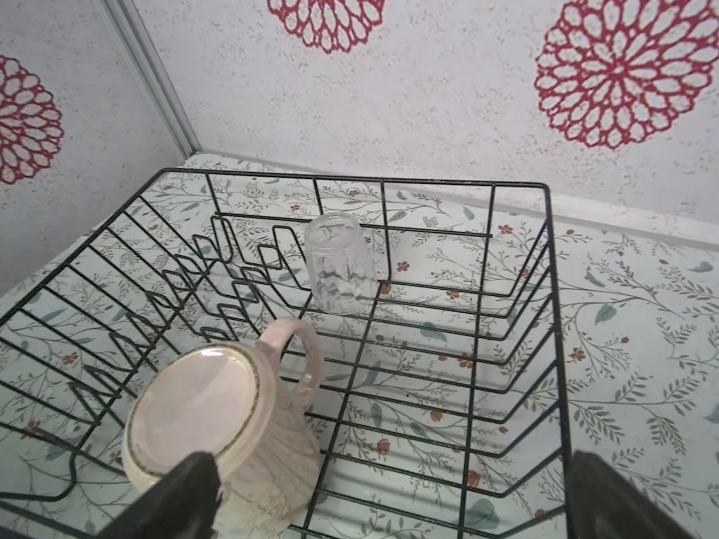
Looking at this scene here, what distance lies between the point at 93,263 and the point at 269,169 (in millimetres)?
290

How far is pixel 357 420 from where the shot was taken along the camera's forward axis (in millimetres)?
340

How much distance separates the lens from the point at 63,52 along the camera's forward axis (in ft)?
1.98

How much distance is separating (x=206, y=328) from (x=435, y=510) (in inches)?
12.01

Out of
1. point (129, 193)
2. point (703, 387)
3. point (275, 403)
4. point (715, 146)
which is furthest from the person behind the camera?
point (129, 193)

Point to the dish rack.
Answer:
(550, 310)

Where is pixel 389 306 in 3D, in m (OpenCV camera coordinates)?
(0.036, 0.040, 0.419)

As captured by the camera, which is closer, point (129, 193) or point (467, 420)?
point (467, 420)

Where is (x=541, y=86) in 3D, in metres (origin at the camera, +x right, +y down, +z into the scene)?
(0.218, -0.204, 0.414)

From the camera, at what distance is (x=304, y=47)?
0.54 m

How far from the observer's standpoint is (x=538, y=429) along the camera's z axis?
30.3cm

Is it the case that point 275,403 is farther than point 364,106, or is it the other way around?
point 364,106

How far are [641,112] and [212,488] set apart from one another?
1.650ft

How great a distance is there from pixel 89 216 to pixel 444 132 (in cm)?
62.1

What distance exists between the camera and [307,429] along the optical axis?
0.28 metres

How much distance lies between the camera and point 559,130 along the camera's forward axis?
435 mm

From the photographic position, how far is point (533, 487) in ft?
0.91

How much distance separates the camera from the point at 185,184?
2.227 feet
